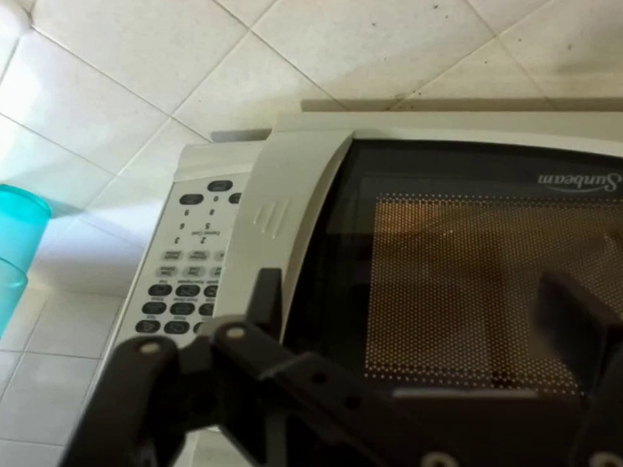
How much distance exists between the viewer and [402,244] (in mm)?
284

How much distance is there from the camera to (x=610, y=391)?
0.09m

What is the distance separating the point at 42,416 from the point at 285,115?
1.684 ft

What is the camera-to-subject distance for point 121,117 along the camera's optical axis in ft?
1.26

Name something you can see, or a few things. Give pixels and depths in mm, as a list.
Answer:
- door (483, 259): 272 mm

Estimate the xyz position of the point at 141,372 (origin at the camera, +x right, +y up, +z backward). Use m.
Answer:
(-0.035, -0.029, -0.100)

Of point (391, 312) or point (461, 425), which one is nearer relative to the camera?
point (461, 425)

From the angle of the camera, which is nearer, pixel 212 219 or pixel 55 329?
pixel 212 219

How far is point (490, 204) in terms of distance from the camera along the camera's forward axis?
0.29 meters

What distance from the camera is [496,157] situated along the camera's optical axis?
30.4cm

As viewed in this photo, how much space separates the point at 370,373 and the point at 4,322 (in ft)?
1.23

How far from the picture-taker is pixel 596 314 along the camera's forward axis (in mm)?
126

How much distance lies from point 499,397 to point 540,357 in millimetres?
163

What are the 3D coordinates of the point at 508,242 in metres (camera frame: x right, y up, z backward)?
(0.115, -0.005, -0.276)

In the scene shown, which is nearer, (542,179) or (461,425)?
(461,425)

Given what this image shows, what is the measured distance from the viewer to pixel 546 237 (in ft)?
0.90

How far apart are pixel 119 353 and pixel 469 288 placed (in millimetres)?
205

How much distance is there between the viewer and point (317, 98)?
34.7cm
